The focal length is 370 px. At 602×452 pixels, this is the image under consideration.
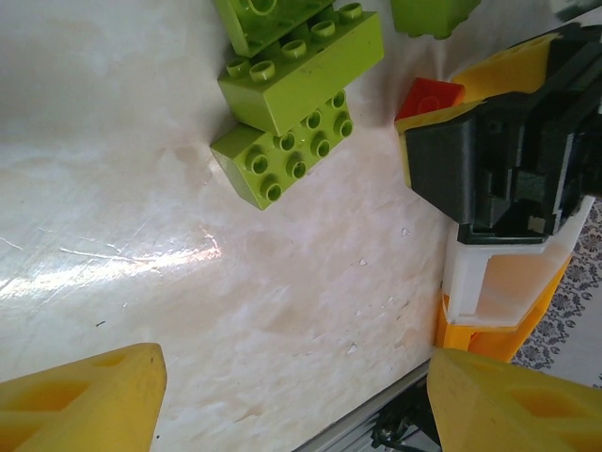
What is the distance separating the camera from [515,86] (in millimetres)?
217

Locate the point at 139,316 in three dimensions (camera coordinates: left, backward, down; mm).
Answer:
(72, -171, 41)

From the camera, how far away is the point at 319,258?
0.245 metres

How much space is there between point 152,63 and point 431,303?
15.25 inches

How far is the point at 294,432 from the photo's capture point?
1.085ft

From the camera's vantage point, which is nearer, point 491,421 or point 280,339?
point 491,421

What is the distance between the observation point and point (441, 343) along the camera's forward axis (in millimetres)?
470

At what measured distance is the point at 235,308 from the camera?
21.2 cm

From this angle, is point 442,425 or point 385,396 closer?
point 442,425

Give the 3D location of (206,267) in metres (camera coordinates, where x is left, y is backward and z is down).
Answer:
(0.044, -0.185, 0.019)

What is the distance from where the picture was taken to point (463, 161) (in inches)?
6.70

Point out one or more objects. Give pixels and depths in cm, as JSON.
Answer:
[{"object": "orange-red lego", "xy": [428, 98], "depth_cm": 22.7}]

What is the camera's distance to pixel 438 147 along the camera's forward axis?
176 mm

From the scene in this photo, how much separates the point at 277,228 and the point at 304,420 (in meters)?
0.214

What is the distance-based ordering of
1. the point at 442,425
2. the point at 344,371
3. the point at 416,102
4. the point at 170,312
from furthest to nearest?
the point at 344,371 → the point at 416,102 → the point at 170,312 → the point at 442,425

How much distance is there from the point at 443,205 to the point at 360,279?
11.3 cm

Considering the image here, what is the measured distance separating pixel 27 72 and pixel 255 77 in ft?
0.230

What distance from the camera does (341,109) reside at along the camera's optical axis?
0.570ft
